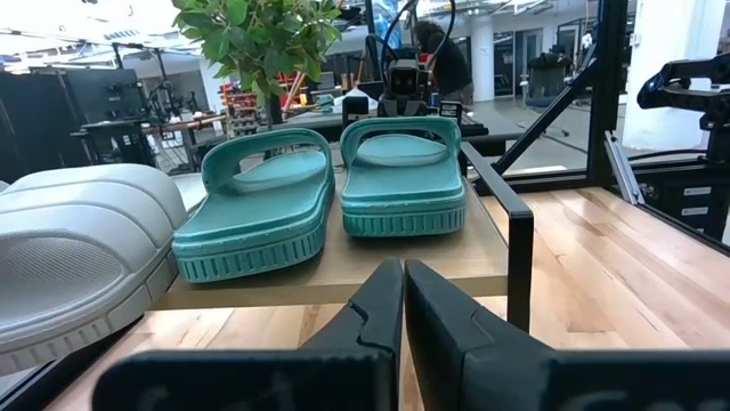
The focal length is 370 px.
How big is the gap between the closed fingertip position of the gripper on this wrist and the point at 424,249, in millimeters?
124

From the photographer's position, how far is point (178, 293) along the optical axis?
0.664 ft

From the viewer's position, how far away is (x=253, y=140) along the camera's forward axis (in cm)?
31.8

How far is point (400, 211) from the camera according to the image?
23.1 cm

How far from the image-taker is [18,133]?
149.54 inches

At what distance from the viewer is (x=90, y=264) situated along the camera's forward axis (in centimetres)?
17.2

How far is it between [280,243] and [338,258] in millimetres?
49

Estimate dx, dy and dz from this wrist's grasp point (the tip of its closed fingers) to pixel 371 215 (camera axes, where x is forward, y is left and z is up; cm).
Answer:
(12.3, 0.8, 1.5)

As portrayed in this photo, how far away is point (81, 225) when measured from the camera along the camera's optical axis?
0.171m

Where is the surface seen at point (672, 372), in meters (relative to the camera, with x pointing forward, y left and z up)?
(0.035, -0.029, -0.016)

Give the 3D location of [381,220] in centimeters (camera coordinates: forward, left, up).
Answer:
(23.3, -0.8, -0.7)

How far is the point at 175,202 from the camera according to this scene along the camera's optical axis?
0.744ft

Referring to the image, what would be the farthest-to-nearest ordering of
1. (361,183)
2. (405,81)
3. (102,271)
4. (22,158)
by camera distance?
(22,158), (405,81), (361,183), (102,271)

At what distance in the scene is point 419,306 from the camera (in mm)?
83

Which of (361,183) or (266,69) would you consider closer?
(361,183)

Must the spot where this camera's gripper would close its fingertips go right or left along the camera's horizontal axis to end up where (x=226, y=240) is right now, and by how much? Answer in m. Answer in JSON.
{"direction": "left", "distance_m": 0.083}

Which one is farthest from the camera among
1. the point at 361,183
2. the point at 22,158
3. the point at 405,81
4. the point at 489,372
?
the point at 22,158

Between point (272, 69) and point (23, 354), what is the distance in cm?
49.5

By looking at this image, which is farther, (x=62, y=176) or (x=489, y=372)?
(x=62, y=176)

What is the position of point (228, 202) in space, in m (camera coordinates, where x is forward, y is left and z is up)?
(0.260, 0.098, 0.004)

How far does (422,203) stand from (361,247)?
50mm

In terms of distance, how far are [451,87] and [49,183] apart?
494 millimetres

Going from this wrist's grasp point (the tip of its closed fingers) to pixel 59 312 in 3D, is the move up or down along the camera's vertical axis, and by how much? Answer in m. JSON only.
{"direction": "down", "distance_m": 0.028}

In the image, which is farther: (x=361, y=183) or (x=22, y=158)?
(x=22, y=158)

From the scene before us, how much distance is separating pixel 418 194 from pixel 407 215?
0.015m

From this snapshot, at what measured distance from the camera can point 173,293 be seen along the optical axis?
0.202m

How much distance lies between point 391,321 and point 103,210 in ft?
0.589
